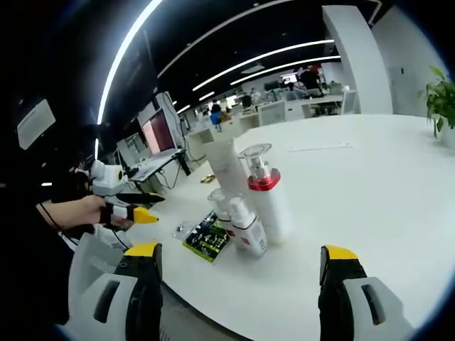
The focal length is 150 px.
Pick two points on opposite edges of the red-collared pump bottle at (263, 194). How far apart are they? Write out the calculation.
Actual size ≈ 4.5 cm
Endpoints: (251, 198), (283, 189)
Size in the image = √((283 - 251)² + (198 - 189)²) = 33 px
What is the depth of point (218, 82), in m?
4.524
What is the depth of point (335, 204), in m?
0.257
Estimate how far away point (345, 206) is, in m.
0.240
